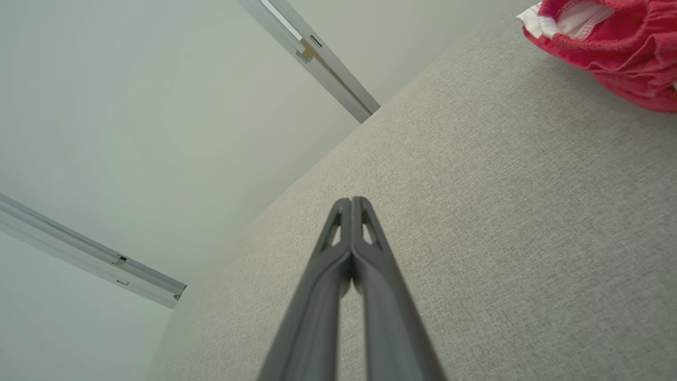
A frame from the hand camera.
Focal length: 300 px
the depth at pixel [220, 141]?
I'd say 84.9 cm.
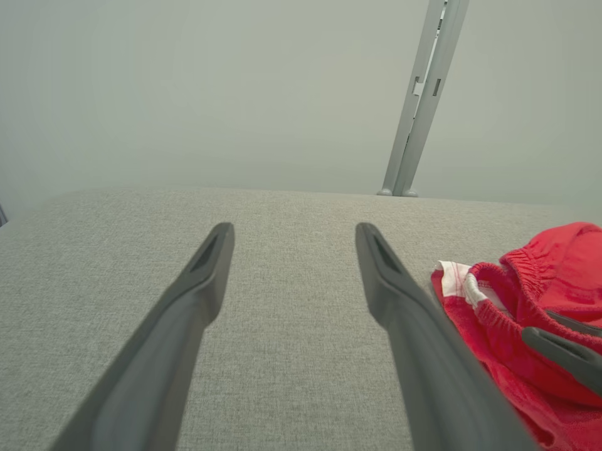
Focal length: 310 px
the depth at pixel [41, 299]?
I'd say 23.4 cm.
